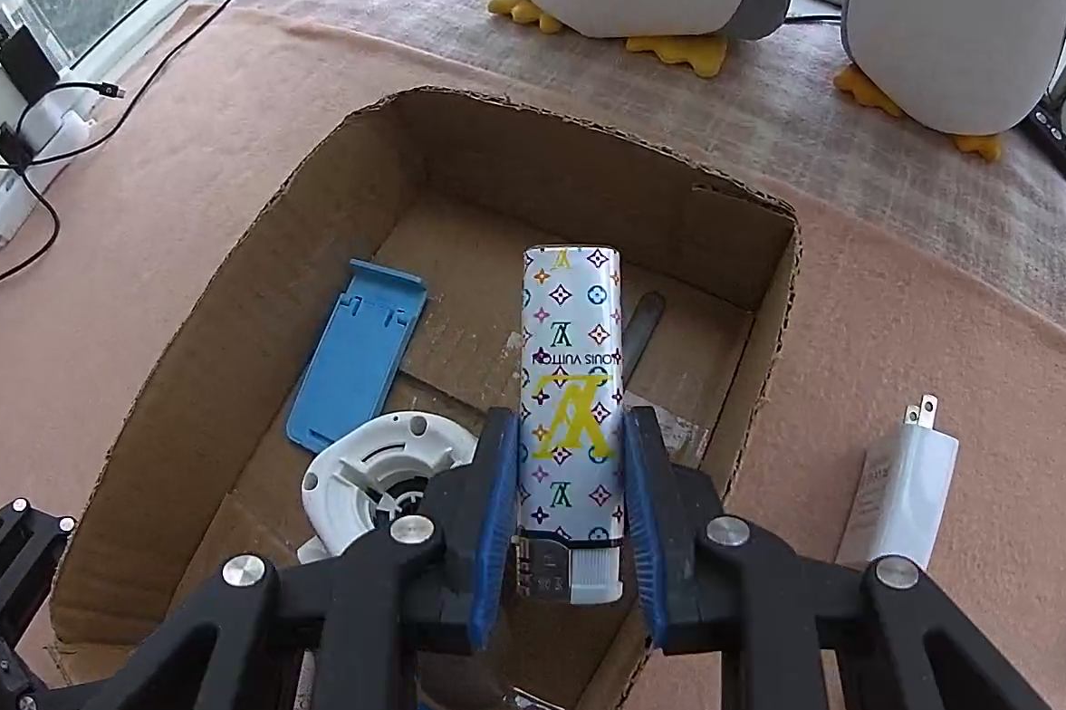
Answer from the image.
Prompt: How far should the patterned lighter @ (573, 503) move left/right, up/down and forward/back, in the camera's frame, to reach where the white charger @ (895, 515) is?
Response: right by 3.8 inches, down by 1.1 inches and forward by 1.4 inches

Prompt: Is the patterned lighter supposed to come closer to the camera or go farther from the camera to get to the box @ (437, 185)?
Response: farther

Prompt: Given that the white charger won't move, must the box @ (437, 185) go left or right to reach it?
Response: right

